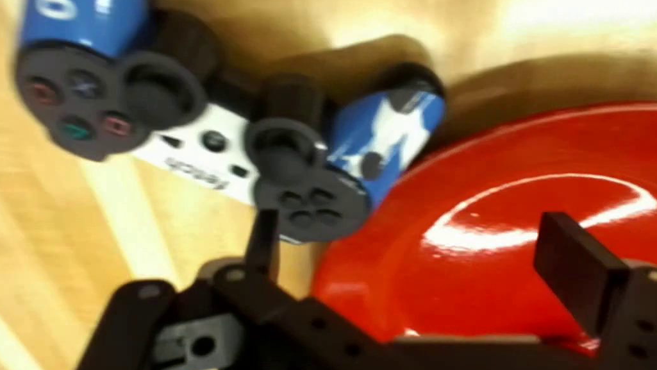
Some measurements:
Input: How far from point (109, 16) is the shiny red plate at (475, 291)? Tell me briefly.
Output: 9.0 inches or so.
Input: Relative to the camera, is point (131, 109) nearer than the shiny red plate at (475, 291)?
Output: yes
Input: Work out whether point (353, 35) or point (70, 229) is the more distant one. Answer in a sentence.
Output: I think point (70, 229).
Input: How far away from the viewer does point (89, 49) sit? Tell me briefly.
Output: Around 5.7 inches.
